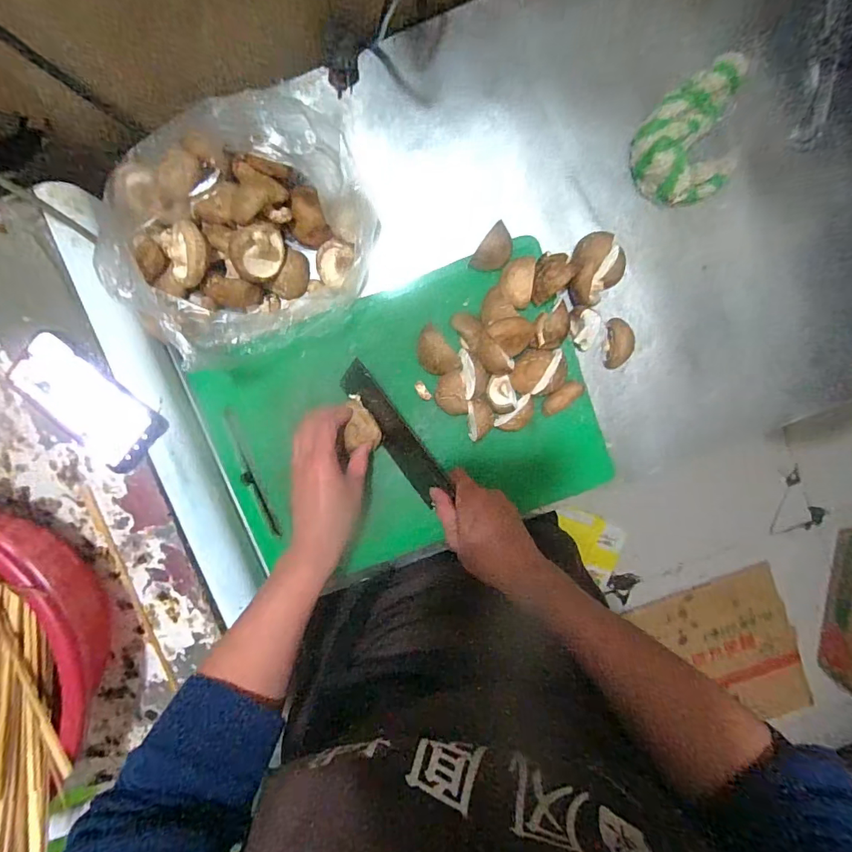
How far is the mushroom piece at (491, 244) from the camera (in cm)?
55.6
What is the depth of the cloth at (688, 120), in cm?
54.3
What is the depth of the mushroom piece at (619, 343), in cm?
58.5
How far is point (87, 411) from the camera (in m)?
0.521
